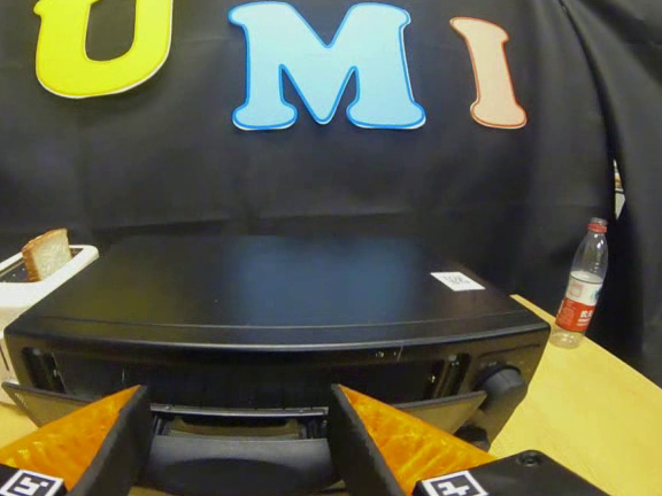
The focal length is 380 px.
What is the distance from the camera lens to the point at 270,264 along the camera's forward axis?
11.38 inches

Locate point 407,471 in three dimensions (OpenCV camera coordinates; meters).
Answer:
(0.025, 0.068, 0.084)

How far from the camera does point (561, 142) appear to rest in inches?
31.74

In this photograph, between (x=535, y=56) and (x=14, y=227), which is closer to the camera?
(x=14, y=227)

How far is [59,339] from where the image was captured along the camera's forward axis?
15.3 cm

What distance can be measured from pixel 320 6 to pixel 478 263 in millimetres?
708

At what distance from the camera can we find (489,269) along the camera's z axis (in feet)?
2.696

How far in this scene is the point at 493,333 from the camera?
198 millimetres

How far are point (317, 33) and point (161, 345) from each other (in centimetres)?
71.0

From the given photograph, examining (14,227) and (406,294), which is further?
(14,227)

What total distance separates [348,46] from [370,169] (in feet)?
0.941

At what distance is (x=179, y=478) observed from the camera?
113 mm

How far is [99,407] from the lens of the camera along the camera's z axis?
4.09 inches

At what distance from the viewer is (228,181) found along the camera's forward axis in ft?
2.098

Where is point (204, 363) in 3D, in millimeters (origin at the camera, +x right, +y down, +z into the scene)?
(-60, 65, 168)

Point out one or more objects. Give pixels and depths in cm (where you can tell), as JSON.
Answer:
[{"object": "round wooden table", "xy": [606, 420]}, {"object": "white pop-up toaster", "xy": [8, 304], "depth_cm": 23.5}, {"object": "water bottle", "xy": [580, 287]}, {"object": "door handle", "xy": [239, 465]}, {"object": "toaster oven", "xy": [263, 287], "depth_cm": 24.5}]

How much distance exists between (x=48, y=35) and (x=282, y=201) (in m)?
0.628

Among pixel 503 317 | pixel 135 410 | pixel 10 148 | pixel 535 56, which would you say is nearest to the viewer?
pixel 135 410
